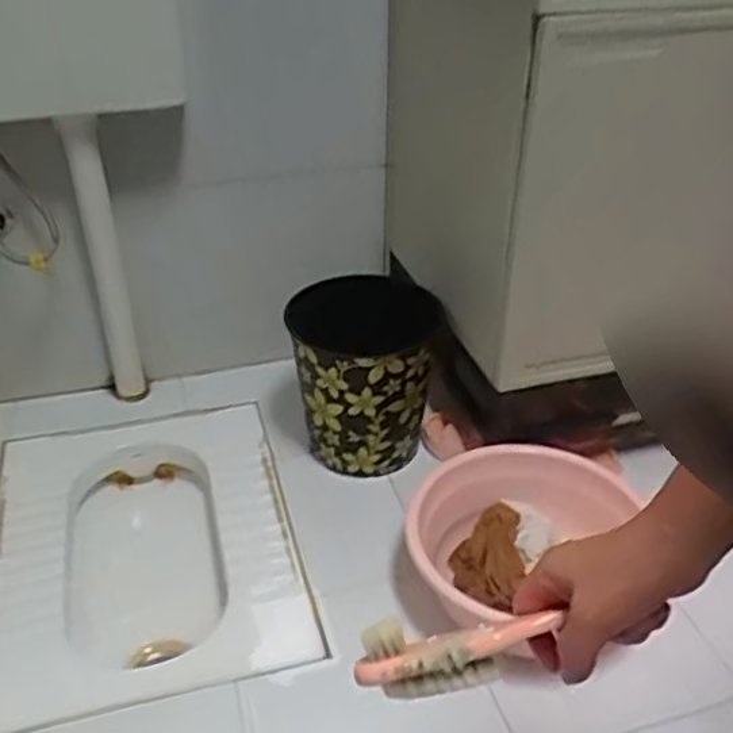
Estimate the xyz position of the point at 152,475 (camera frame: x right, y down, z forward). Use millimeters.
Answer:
(-371, 189, 1355)

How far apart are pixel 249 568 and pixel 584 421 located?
54.3 cm

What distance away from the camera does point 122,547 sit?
55.23 inches

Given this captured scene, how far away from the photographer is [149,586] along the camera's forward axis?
148.7cm

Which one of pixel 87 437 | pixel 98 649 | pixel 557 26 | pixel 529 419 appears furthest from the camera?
pixel 98 649

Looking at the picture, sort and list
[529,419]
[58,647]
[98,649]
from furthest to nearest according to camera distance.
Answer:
1. [98,649]
2. [529,419]
3. [58,647]

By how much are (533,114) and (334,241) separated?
75.5 cm

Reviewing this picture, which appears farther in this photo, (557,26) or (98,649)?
(98,649)

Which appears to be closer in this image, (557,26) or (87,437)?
(557,26)

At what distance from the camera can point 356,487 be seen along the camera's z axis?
1.245m

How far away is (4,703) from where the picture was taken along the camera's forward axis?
3.038ft

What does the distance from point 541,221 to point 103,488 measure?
846 millimetres

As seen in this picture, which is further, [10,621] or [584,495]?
[584,495]

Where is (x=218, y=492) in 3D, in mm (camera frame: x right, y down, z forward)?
(-234, 200, 1238)

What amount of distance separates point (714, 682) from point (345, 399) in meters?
0.589

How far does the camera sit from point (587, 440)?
122.3cm

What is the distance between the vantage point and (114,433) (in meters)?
1.338

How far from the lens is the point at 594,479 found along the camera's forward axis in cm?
118.4

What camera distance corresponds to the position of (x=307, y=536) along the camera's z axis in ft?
3.949

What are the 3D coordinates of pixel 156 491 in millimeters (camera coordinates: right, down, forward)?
(-369, 219, 1371)

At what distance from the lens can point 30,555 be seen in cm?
112.3

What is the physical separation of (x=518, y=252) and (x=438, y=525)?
40.0 centimetres

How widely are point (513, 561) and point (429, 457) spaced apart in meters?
0.288
